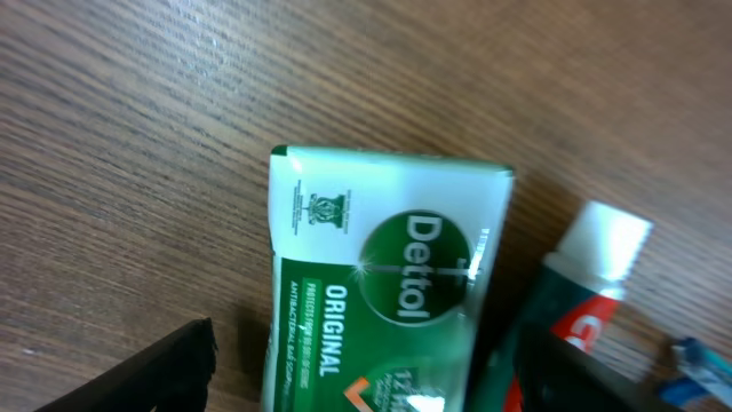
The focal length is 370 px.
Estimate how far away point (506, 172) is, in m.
0.09
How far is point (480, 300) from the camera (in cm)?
9.2
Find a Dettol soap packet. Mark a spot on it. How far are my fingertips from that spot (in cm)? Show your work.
Where the fingertips would meet: pixel (363, 338), depth ≈ 9.5 cm
Dettol soap packet: pixel (387, 219), depth ≈ 8.6 cm
Forward = object depth − fingertip depth = 8.6 − 9.5 = -0.9 cm
Right of the fingertips ≈ 0.6 cm
Down from the fingertips ≈ -3.1 cm
Distance = √(forward² + right² + down²) = √((-0.9)² + 0.6² + (-3.1)²) = 3.3 cm
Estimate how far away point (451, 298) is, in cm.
9.0
